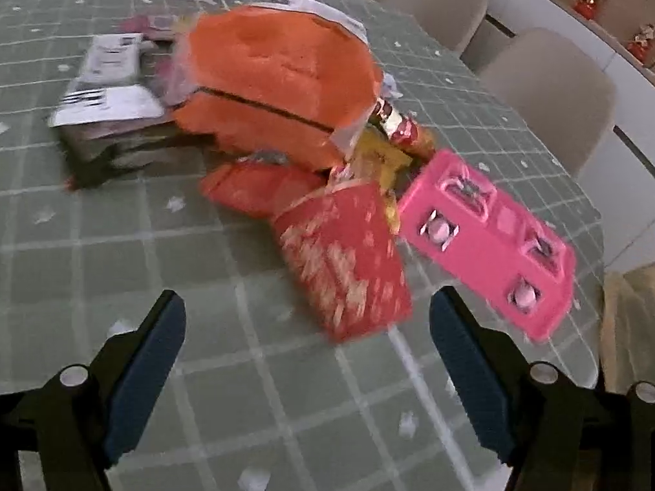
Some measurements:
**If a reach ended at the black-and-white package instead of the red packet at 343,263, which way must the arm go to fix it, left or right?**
right

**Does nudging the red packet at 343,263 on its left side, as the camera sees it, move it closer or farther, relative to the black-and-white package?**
farther

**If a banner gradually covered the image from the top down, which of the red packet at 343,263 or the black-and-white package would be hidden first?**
the black-and-white package

